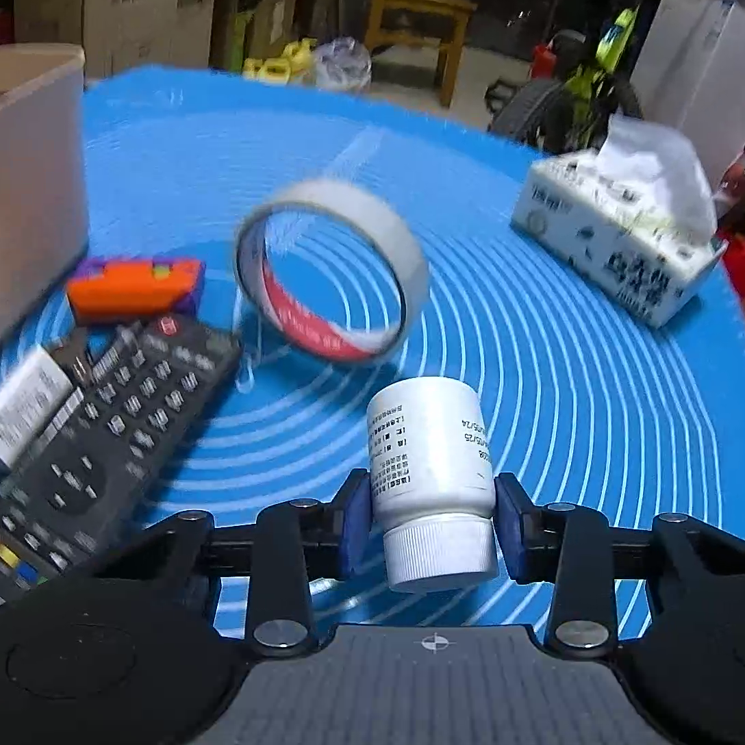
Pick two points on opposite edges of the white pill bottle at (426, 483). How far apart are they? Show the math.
Physical span ≈ 3.1 cm
Endpoints: (371, 489), (495, 477)
Span in pixels = √((495 - 371)² + (489 - 477)²) = 125 px
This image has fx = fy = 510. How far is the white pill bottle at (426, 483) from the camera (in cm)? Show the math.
Distance from the camera = focal length × physical span / span in pixels = 510 × 3.1 / 125 = 12.6 cm
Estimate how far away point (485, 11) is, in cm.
245.1
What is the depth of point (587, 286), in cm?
32.6
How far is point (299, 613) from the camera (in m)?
0.06
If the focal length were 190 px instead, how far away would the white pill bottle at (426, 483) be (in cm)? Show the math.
Distance from the camera = focal length × physical span / span in pixels = 190 × 3.1 / 125 = 4.7 cm
